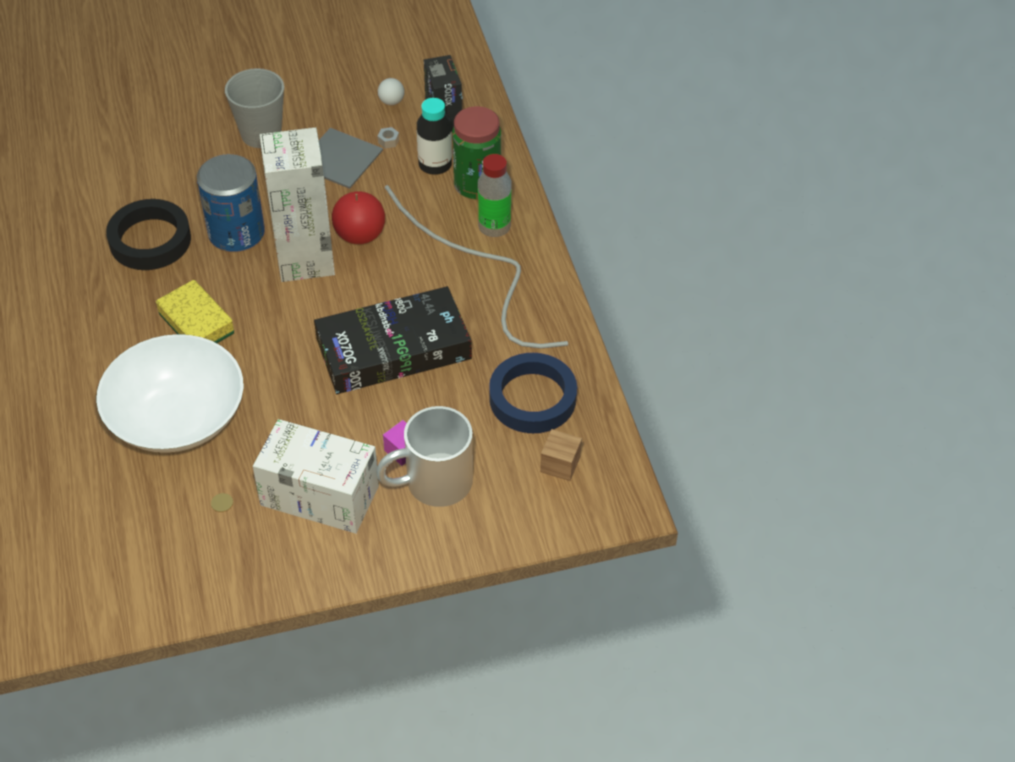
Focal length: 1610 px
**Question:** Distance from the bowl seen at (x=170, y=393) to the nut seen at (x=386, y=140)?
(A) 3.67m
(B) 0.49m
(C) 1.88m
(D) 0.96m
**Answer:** B

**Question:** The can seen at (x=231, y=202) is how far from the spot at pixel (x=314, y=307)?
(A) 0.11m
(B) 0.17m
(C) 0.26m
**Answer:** B

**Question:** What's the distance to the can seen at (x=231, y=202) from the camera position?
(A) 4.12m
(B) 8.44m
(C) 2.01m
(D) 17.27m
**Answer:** C

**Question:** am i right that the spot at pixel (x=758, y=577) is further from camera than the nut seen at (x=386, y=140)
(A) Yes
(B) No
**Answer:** A

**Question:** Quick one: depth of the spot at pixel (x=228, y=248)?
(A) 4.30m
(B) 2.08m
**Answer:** B

